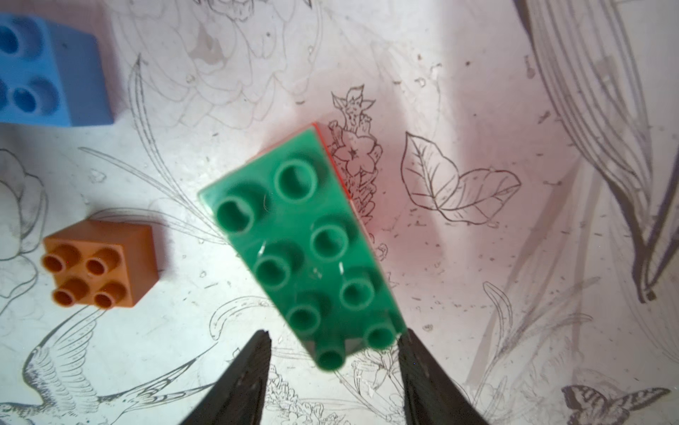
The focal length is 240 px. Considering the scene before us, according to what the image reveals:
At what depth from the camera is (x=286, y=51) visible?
0.097 m

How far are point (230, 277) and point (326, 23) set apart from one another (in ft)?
0.399

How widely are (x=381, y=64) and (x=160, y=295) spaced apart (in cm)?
15.6

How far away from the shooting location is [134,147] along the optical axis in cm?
10.6

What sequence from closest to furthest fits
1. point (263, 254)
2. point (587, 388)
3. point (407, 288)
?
point (263, 254) → point (407, 288) → point (587, 388)

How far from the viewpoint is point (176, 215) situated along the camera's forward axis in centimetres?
11.7

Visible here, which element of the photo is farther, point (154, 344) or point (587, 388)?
point (587, 388)

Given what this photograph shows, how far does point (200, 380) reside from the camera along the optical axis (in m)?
0.154

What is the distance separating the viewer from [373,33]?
3.80 inches

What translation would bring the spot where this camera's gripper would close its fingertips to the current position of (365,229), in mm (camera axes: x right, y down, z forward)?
(16, -40, 30)

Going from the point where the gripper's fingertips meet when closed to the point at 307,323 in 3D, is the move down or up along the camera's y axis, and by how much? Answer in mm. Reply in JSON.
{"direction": "up", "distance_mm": 22}

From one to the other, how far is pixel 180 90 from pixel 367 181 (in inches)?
3.50

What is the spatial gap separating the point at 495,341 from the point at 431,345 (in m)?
0.043

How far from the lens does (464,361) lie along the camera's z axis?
0.530 feet

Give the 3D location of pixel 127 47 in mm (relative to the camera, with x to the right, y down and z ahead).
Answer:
(-81, -59, 94)

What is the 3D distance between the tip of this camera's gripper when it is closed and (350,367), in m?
0.079

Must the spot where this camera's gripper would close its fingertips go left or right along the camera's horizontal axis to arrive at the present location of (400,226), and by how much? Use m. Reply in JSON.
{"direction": "right", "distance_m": 0.035}

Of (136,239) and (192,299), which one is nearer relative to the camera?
(136,239)

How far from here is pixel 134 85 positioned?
98mm

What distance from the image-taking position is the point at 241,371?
2.84 inches

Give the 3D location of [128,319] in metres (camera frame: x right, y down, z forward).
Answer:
(-0.117, 0.060, 0.136)

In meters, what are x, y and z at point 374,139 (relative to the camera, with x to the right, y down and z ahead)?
(0.019, -0.029, 0.110)

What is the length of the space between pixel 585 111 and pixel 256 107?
15.1cm

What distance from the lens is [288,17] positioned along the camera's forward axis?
0.093m

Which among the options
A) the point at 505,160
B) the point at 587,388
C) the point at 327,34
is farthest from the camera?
the point at 587,388

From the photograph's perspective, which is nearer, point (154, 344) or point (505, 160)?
point (505, 160)

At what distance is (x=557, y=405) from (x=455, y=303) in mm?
137
